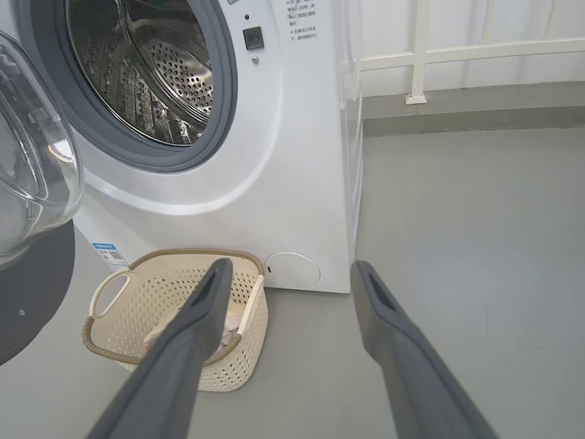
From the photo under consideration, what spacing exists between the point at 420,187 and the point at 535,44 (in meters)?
0.619

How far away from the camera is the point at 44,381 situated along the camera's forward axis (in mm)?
539

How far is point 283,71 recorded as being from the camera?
0.332 m

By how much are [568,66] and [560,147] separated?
0.383m

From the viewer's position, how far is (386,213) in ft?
2.469

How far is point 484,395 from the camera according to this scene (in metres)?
0.414

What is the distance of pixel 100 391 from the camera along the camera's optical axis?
1.663ft

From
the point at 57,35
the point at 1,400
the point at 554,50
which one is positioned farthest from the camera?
the point at 554,50

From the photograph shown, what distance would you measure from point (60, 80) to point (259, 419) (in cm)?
57.7

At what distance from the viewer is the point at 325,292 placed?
0.592 metres

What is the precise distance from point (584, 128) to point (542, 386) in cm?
91.1

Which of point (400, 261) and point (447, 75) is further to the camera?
point (447, 75)

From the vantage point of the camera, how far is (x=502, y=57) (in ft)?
3.402

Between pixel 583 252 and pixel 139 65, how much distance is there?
91.1cm

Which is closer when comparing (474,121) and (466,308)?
(466,308)

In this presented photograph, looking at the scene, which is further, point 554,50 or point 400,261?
point 554,50

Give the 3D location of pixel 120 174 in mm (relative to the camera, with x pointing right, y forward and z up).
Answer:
(-293, 506, 76)

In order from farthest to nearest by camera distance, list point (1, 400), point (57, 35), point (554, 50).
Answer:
point (554, 50), point (1, 400), point (57, 35)

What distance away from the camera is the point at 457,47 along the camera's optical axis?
979mm

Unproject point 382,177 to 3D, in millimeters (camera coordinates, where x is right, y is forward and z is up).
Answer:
(262, 887, 119)

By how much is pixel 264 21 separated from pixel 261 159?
0.167m

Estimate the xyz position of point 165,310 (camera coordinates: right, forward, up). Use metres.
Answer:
(-0.256, 0.602, -0.184)

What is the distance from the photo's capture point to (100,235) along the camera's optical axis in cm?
61.6
